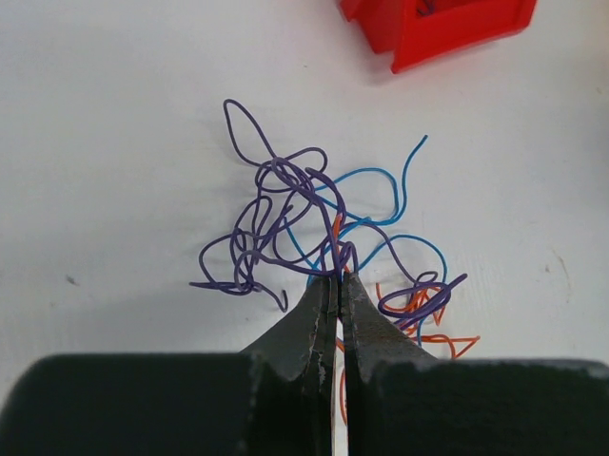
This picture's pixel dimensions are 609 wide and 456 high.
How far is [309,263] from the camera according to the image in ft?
0.80

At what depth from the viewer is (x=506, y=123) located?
0.30 m

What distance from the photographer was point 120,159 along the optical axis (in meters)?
0.23

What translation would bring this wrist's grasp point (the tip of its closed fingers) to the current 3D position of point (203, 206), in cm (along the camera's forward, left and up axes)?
(8.8, 6.9, 3.2)

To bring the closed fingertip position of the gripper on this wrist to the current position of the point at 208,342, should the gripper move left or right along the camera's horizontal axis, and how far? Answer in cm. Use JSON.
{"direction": "left", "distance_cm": 6.4}

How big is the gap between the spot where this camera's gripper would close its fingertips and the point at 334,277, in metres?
0.01

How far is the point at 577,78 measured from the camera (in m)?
0.33

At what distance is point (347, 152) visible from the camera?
0.26 m

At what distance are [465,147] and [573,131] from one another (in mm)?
109

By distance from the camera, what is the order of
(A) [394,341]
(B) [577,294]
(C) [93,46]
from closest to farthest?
(A) [394,341]
(C) [93,46]
(B) [577,294]

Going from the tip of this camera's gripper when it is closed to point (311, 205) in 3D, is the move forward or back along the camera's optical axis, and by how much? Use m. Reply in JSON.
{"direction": "forward", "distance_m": 0.102}

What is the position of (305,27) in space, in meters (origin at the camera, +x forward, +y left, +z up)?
(0.270, -0.001, 0.131)

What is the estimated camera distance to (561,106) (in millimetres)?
316

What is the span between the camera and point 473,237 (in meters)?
0.28

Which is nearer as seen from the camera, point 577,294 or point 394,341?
point 394,341

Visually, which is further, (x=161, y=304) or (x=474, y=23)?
(x=474, y=23)

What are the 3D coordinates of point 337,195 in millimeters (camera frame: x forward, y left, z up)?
(241, -20, 19)

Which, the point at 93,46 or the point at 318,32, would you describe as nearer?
the point at 93,46

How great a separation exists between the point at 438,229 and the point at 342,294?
172mm

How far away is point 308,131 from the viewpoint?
25.9 cm

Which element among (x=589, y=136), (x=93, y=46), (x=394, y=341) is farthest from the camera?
(x=589, y=136)

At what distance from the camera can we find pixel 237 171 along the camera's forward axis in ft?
0.80

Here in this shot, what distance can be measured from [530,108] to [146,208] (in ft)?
0.93

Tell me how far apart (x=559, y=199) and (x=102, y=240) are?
0.31 metres

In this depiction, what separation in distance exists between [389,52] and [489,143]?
98 mm

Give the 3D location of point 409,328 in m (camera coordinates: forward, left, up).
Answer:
(0.253, -0.066, -0.063)

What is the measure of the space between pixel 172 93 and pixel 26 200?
0.09 meters
